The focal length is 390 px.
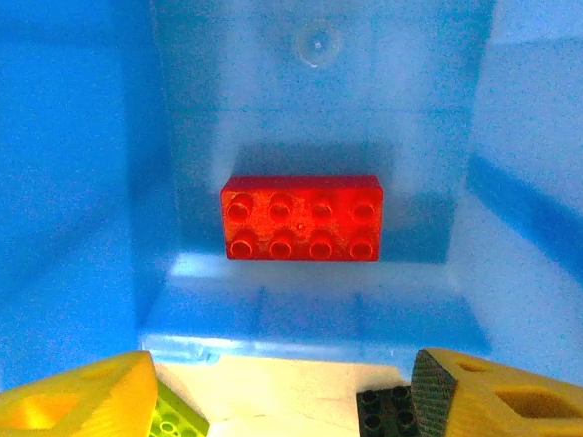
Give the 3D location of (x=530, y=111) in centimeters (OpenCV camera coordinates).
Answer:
(7.2, -3.2, 11.9)

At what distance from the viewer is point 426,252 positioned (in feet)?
0.591

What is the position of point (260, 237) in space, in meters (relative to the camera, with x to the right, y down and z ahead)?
(-0.013, 0.008, 0.160)

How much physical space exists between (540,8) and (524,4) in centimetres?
1.1

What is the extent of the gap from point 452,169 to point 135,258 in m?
0.132

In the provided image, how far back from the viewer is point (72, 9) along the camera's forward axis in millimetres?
103

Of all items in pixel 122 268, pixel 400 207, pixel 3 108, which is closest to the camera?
pixel 3 108

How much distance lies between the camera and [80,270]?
0.361 ft

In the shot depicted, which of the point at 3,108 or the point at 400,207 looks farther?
the point at 400,207

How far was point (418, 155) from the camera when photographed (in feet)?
0.540

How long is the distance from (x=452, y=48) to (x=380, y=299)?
0.101m

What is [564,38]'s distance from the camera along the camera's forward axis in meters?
0.106

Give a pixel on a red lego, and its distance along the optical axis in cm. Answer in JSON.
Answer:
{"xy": [301, 218], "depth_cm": 15.7}

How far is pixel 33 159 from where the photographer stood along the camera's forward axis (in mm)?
91

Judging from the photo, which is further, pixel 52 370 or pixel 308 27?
pixel 308 27

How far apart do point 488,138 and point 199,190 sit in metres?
0.119

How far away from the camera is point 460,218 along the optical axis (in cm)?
17.0

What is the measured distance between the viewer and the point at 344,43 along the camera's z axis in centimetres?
15.1
